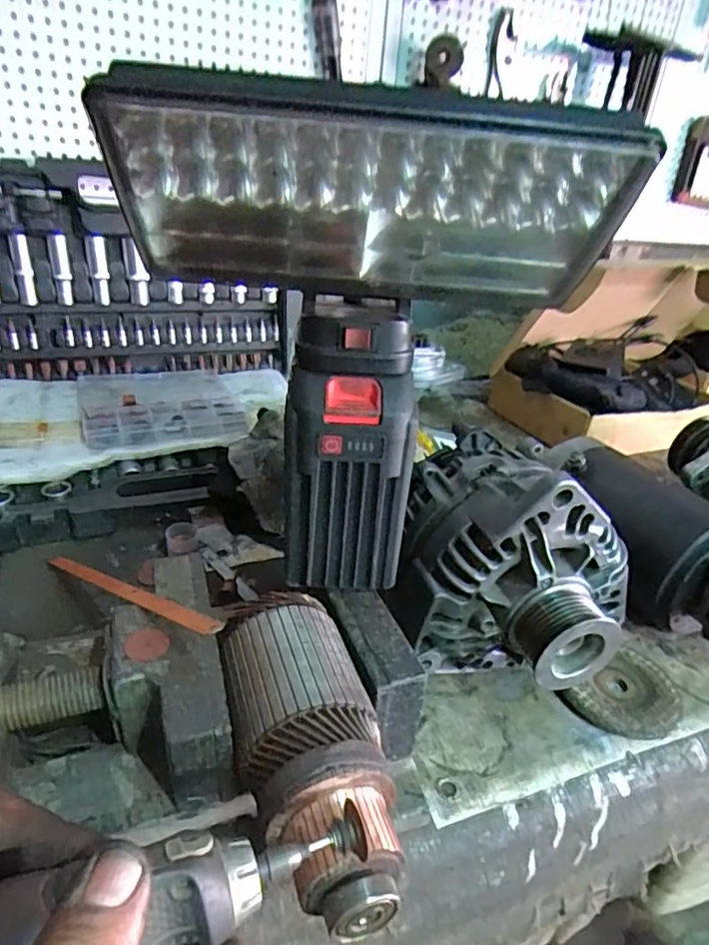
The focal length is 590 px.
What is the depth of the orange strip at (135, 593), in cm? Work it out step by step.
Opposite edges: (48, 562), (220, 631)
Real size ≈ 12.6 cm
Apparent size = √((220 - 48)² + (631 - 562)²) = 185 px
Depth = focal length × real size / apparent size = 590 × 12.6 / 185 = 40.2 cm
